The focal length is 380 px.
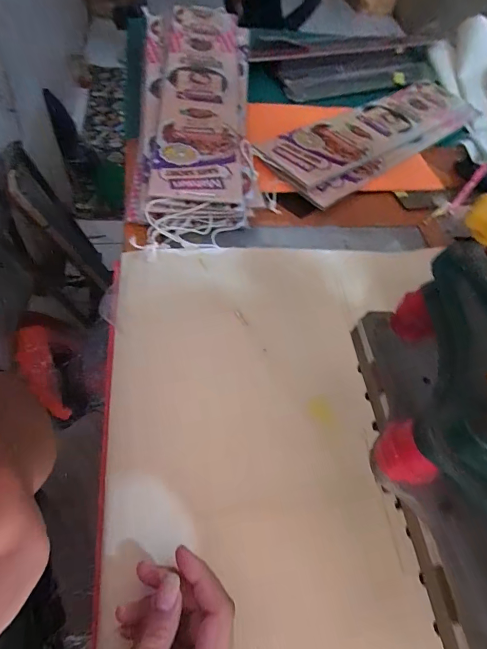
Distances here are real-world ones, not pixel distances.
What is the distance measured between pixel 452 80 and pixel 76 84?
208.3 centimetres

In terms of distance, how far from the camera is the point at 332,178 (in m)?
0.609

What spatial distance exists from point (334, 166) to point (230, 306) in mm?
325

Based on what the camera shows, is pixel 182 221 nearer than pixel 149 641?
No

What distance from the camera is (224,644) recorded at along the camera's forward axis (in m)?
0.234

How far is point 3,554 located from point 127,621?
215mm

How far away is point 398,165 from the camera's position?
0.671m

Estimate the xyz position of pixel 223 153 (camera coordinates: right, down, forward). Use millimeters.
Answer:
(-30, -264, 592)

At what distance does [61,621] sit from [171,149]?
60.1 centimetres

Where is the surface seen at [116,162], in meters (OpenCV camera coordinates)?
(-0.703, -0.900, 2.127)

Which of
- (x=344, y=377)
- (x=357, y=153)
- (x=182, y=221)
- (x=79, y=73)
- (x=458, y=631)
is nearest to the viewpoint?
(x=458, y=631)

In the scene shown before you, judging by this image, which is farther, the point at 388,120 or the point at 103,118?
the point at 103,118

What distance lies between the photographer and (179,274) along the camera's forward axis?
49.6cm

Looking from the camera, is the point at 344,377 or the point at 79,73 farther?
the point at 79,73

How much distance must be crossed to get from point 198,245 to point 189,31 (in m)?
0.545

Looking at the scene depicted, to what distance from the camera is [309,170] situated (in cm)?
60.0

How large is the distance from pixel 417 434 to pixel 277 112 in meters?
0.680

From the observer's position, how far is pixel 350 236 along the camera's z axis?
595 mm

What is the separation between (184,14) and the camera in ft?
2.585

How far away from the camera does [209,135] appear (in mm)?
613

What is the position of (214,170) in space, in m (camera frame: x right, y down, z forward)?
(-0.042, -0.221, 0.552)

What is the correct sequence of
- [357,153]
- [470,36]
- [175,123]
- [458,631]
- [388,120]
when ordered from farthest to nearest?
[470,36] → [388,120] → [357,153] → [175,123] → [458,631]

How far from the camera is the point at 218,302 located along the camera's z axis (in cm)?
47.6
